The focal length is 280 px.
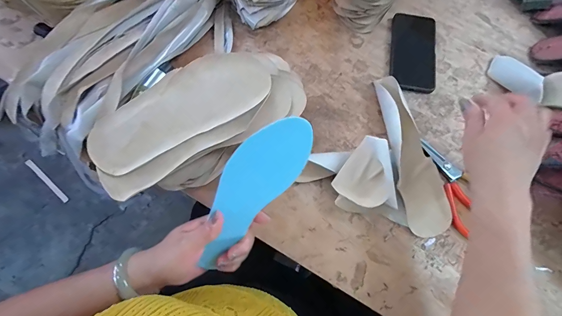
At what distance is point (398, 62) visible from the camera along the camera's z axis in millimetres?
513

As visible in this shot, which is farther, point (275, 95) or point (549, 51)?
point (549, 51)

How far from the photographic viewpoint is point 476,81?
509 mm

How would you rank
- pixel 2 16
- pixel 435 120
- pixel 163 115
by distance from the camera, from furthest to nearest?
1. pixel 2 16
2. pixel 435 120
3. pixel 163 115

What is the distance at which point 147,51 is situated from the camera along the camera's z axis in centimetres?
46.4

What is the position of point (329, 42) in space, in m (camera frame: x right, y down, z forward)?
(0.092, -0.216, 0.531)

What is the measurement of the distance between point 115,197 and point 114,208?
35.52 inches

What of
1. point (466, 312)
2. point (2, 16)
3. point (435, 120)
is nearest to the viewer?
point (466, 312)

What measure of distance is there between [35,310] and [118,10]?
0.446 meters

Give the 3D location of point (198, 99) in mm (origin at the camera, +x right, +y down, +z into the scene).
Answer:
(-111, -78, 379)

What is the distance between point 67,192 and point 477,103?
1369 millimetres

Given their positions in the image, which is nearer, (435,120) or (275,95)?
(275,95)

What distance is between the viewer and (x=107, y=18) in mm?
464

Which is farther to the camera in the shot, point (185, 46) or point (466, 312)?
point (185, 46)

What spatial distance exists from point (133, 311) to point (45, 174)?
120.7 cm

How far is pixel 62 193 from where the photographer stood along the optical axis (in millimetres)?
1139

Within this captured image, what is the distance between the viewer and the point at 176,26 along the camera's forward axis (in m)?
0.485

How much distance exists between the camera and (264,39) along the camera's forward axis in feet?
1.730

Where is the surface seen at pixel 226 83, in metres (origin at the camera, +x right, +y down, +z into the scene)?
(-0.074, -0.101, 0.384)

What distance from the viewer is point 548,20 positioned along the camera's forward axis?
0.538 metres

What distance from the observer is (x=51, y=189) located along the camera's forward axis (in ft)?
3.737

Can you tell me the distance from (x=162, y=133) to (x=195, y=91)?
0.230ft

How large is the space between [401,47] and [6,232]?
58.81 inches
